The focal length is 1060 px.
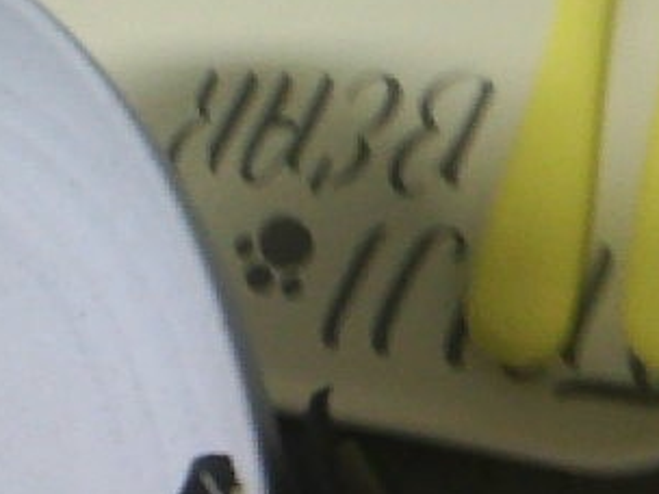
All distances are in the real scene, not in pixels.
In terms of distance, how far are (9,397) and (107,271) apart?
0.026m

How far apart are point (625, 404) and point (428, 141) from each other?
74mm

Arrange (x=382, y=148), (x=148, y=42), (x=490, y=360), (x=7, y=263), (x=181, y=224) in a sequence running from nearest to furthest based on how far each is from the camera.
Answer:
(x=181, y=224), (x=7, y=263), (x=490, y=360), (x=382, y=148), (x=148, y=42)

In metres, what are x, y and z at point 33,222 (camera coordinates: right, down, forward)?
(-0.047, -0.004, 0.167)

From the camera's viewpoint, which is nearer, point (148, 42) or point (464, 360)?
point (464, 360)

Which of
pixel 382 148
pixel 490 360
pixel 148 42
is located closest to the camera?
pixel 490 360

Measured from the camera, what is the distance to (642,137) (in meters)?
0.229

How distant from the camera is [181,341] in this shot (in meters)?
0.147

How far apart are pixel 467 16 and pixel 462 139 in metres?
0.032

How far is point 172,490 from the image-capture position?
147 millimetres

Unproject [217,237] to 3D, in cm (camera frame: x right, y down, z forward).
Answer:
(-2.7, -0.2, 25.9)

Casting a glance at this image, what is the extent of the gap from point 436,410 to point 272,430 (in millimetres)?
121

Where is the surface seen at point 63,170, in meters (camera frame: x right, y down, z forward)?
(-0.041, -0.012, 0.164)

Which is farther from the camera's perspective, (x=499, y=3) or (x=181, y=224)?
(x=499, y=3)

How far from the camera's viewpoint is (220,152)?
10.51 inches

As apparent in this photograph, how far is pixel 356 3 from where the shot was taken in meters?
0.268

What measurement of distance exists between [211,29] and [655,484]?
0.156 m

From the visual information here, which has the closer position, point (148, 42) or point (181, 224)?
point (181, 224)

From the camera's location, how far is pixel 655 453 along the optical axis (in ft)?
0.681

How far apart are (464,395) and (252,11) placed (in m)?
0.117

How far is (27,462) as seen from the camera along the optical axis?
0.523 ft

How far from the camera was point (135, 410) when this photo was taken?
153 millimetres

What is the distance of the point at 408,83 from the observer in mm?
255
